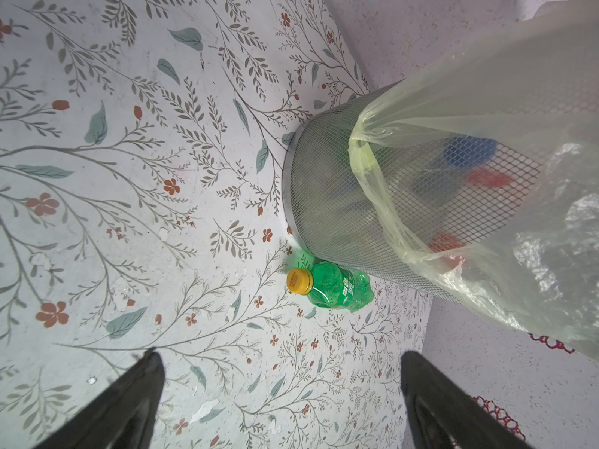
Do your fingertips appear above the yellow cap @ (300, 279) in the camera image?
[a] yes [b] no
b
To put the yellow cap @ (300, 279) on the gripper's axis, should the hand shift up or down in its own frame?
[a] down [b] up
a
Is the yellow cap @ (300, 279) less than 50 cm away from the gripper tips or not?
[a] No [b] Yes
b
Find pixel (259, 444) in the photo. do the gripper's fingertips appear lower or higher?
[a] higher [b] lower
a
